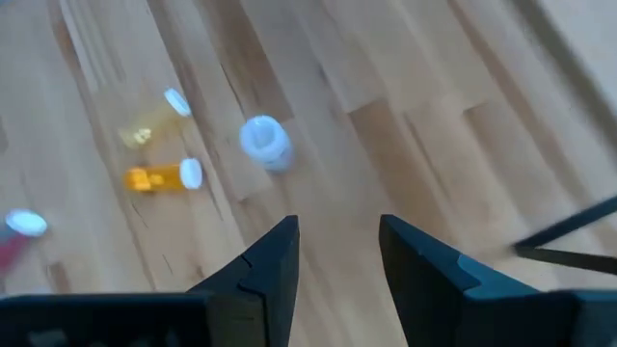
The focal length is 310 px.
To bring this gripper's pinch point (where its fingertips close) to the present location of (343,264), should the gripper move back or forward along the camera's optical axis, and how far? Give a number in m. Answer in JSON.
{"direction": "forward", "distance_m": 0.158}

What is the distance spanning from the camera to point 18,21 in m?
0.328

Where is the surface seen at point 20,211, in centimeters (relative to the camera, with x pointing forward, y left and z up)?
(27.7, 26.4, -3.4)

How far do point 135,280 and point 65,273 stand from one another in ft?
0.221

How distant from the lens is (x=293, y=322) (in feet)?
0.863

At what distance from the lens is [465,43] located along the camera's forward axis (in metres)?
0.287

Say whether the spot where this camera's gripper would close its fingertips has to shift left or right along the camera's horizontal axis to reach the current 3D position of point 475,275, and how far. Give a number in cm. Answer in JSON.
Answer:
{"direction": "right", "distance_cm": 2.3}

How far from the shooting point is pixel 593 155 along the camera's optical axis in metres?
0.267

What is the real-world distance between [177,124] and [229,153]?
59 millimetres

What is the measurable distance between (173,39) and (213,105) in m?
0.085

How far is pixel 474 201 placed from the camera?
0.268 metres

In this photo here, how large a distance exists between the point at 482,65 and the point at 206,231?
291mm

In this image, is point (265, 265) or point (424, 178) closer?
point (265, 265)

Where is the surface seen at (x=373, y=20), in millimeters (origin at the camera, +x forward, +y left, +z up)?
(296, -55, 146)

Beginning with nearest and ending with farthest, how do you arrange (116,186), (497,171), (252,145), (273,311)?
(273,311) → (252,145) → (497,171) → (116,186)

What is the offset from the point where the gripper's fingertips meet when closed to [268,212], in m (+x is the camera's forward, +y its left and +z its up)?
(0.168, 0.052, -0.016)

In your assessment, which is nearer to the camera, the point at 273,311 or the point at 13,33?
the point at 273,311

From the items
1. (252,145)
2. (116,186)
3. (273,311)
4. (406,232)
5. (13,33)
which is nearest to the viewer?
(273,311)

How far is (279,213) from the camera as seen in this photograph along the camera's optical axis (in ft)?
0.907

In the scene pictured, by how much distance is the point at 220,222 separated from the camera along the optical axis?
0.914ft

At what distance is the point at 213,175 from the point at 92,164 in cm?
12.1

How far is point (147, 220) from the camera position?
283 millimetres

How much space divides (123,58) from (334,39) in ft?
0.692

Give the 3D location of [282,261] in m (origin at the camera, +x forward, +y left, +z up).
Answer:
(0.072, 0.008, -0.020)

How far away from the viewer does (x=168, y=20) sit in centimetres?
31.4

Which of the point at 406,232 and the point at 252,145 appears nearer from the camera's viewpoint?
the point at 406,232

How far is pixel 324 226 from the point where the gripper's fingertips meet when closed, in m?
0.166
